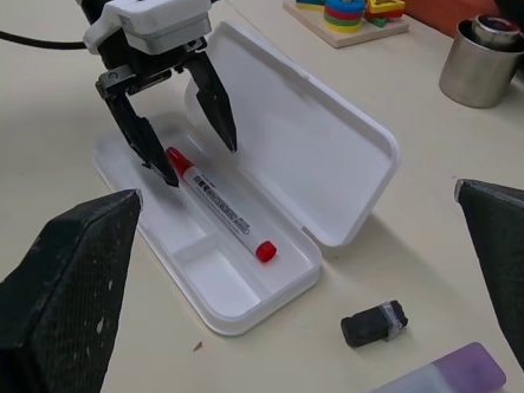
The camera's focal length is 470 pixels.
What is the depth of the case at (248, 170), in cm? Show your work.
Physical size ≈ 16.3 cm
Edge pixels: (158, 257), (333, 91)
Size in pixels = √((333 − 158)² + (257 − 91)²) = 241 px
Depth = focal length × physical size / size in pixels = 470 × 16.3 / 241 = 31.8 cm
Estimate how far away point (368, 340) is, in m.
0.277
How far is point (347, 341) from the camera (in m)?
0.278
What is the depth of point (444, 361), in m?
0.269
